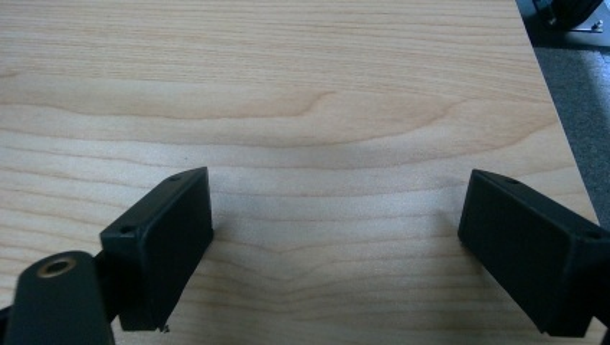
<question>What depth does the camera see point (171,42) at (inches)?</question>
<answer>5.7 in</answer>
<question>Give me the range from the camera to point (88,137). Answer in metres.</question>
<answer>0.122 m</answer>
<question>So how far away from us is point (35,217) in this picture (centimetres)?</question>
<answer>10.7 cm</answer>
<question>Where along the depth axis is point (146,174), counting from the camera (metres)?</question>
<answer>0.114 m</answer>
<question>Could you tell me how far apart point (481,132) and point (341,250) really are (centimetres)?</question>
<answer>7.2 cm</answer>
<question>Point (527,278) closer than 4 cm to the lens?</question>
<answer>no</answer>
